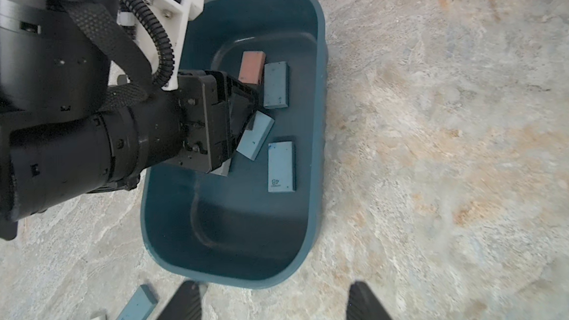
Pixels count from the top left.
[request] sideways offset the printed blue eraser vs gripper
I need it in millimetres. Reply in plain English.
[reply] Around 3 millimetres to the right.
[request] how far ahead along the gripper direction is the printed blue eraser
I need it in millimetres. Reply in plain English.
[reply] Approx. 197 millimetres.
